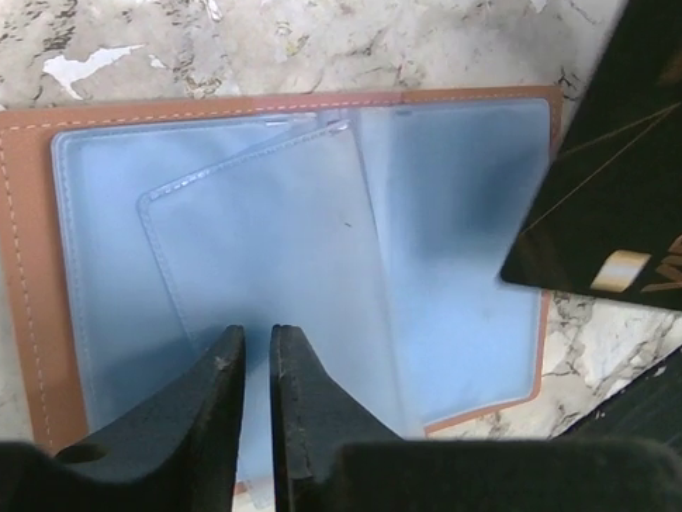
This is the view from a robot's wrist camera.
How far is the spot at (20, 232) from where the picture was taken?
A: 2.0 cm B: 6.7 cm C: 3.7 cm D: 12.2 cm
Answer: D: 12.2 cm
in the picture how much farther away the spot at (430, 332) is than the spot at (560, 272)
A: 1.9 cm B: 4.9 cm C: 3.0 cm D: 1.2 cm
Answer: C: 3.0 cm
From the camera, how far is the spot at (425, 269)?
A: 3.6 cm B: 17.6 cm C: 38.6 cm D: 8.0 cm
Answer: B: 17.6 cm
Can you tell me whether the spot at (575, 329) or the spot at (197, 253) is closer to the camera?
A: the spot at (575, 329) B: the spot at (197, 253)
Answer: B: the spot at (197, 253)
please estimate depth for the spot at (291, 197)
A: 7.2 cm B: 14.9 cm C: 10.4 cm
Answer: B: 14.9 cm
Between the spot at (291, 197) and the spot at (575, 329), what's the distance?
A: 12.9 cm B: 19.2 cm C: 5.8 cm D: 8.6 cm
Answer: A: 12.9 cm
